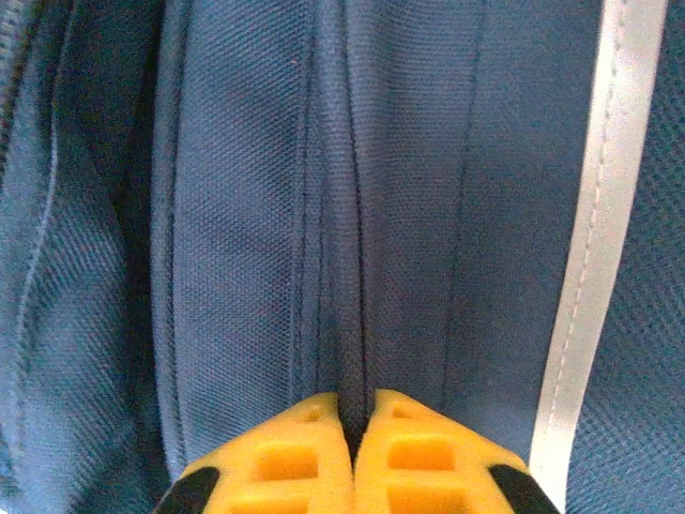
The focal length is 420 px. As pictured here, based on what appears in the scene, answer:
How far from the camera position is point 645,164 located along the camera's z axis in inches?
3.14

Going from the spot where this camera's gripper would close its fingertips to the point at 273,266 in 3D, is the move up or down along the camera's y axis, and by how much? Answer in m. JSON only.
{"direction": "up", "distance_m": 0.034}

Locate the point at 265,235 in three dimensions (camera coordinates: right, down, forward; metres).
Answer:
(-0.017, -0.005, 0.090)

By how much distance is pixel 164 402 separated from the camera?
99mm

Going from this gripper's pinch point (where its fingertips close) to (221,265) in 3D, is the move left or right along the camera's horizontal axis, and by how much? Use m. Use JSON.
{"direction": "left", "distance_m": 0.028}

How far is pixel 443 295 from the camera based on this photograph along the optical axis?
98 mm

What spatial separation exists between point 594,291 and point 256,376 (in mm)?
76

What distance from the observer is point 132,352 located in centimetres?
10.0

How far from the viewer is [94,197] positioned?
8.8 centimetres

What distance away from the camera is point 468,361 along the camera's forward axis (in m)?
0.10

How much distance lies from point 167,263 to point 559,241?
0.09 meters

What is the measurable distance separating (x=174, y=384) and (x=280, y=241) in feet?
0.14

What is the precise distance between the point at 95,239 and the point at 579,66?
0.343ft

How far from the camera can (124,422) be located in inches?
3.93

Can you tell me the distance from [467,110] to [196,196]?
0.06 meters

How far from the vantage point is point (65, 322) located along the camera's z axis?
8.9 cm

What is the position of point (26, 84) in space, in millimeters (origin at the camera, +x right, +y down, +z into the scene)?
(-61, -33, 79)

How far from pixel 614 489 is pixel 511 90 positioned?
0.09 m

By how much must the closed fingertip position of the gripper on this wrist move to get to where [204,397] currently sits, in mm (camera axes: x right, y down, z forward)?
(-34, -3, 4)

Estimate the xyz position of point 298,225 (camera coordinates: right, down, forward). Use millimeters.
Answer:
(-10, -7, 90)

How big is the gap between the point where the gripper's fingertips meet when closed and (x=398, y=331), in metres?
0.02

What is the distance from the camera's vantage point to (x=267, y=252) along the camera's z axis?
9.1 centimetres
